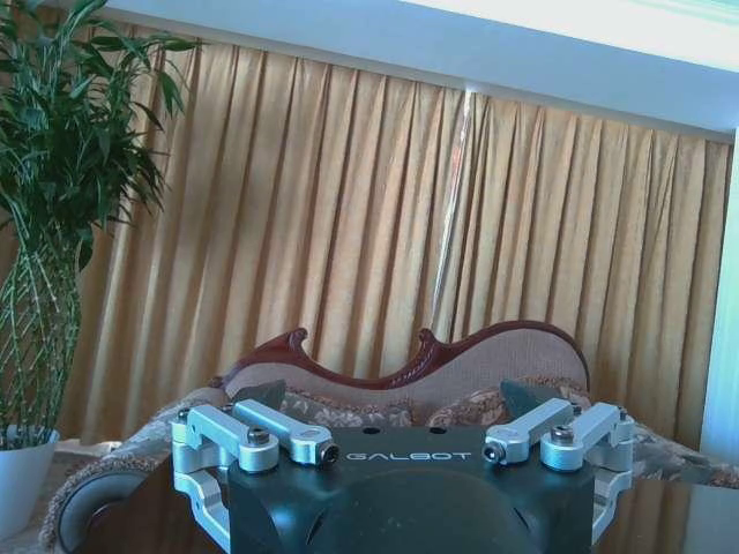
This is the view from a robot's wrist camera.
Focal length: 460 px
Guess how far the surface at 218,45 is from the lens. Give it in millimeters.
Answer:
About 2512 mm from the camera.
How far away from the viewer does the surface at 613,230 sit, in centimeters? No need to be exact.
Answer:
Somewhere near 277 cm.
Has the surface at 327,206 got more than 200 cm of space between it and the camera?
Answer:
yes
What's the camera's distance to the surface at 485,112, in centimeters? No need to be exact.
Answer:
Maybe 269 cm.
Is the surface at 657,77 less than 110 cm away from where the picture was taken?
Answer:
no
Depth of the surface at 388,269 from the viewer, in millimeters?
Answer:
2586 mm.
